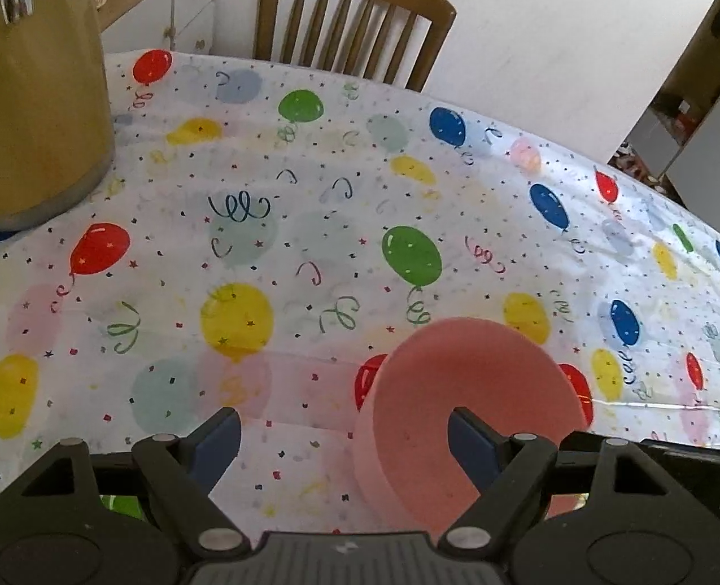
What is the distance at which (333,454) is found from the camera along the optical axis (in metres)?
0.200

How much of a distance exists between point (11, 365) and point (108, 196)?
0.131m

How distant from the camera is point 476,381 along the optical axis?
0.210 metres

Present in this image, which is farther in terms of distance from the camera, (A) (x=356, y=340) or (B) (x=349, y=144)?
(B) (x=349, y=144)

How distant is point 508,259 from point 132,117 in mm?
332

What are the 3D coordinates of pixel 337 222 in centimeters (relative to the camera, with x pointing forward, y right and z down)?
(28.9, -1.5, -4.8)

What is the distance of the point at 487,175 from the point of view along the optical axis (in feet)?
1.217

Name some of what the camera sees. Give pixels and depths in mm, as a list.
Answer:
- tabletop (293, 209): 285 mm
- chair (356, 22): 892 mm
- pink bowl (474, 389): 211 mm
- mustard-yellow jug (11, 96): 158 mm

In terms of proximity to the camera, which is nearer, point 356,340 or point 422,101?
point 356,340

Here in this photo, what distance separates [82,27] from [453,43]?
1.000 m

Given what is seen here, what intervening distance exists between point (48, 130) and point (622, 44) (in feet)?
4.278

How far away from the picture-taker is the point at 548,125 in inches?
44.59

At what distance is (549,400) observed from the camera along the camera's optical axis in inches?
7.69

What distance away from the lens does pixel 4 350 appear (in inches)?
6.68

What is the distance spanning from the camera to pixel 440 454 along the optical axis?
211 millimetres

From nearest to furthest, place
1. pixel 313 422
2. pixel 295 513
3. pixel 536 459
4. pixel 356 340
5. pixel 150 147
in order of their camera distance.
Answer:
pixel 536 459 < pixel 295 513 < pixel 313 422 < pixel 356 340 < pixel 150 147

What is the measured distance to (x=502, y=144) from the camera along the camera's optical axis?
407 millimetres

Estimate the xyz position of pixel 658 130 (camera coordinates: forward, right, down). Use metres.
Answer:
(2.158, 1.999, -1.110)
